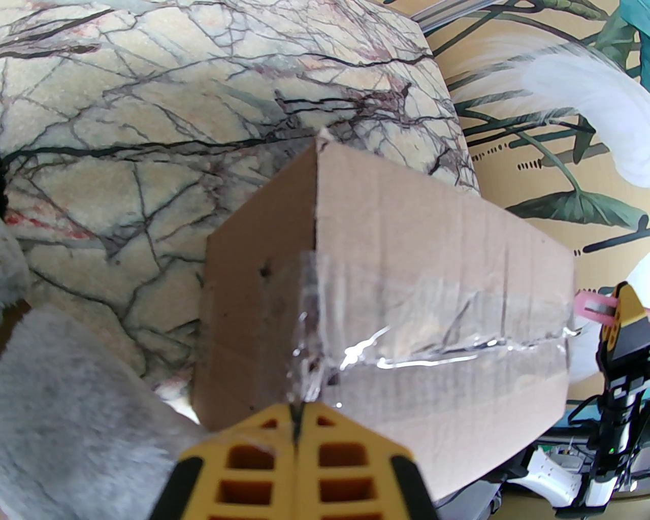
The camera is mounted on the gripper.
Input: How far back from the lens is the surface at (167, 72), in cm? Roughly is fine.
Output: 23
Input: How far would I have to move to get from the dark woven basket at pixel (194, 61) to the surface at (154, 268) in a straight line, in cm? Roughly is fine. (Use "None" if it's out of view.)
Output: None
